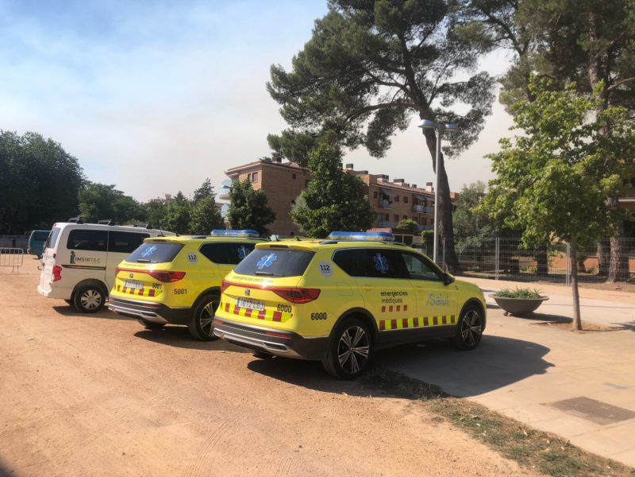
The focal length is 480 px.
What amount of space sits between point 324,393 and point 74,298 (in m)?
7.23

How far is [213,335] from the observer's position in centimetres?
798

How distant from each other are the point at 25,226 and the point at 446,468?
63416mm

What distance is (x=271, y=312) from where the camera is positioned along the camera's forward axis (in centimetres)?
558

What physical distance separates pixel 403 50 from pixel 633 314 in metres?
19.0

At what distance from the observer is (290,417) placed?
459cm

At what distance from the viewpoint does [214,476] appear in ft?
11.1

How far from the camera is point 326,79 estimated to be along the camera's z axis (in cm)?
2762

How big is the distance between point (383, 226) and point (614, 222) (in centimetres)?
5940

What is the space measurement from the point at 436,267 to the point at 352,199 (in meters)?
19.7

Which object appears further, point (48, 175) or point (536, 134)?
point (48, 175)

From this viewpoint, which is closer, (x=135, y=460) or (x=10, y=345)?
(x=135, y=460)

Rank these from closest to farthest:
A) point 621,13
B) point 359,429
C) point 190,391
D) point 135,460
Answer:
point 135,460
point 359,429
point 190,391
point 621,13

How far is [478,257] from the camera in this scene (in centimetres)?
2547

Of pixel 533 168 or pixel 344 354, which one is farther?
pixel 533 168

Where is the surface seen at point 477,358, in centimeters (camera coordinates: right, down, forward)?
(240, 180, 712)

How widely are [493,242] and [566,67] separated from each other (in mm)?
9085

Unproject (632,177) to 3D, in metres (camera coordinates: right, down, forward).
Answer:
(6.73, -1.30, 10.16)

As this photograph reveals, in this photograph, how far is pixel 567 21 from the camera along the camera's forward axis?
21.4m

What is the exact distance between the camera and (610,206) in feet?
32.3

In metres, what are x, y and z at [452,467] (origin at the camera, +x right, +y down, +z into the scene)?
(1.03, 1.75, 3.64)

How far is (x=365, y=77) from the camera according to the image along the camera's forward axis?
27.6 meters

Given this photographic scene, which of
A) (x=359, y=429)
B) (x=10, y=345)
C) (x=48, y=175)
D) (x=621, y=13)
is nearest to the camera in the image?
(x=359, y=429)
